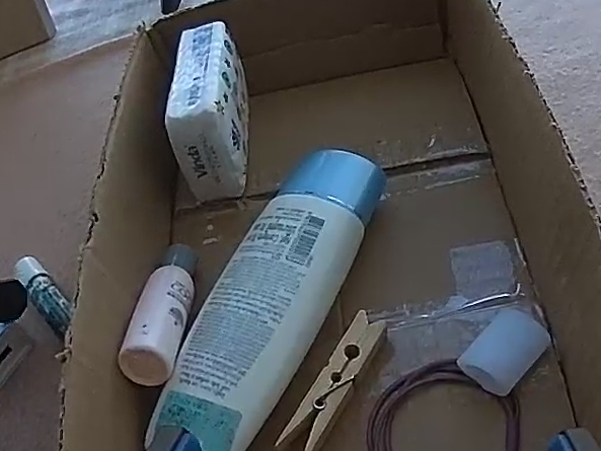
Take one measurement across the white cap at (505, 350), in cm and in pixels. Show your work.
Real size ≈ 3.1 cm
Opposite edges: (477, 382), (535, 318)
Size in the image = √((535 − 477)² + (382 − 318)²) = 86 px
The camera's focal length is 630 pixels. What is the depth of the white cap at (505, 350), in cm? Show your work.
Distance = focal length × real size / size in the image = 630 × 3.1 / 86 = 22.7 cm
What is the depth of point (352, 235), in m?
0.244
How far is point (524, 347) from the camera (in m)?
0.216
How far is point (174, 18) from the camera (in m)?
0.295
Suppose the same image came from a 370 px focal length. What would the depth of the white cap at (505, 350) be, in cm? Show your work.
Distance = focal length × real size / size in the image = 370 × 3.1 / 86 = 13.3 cm
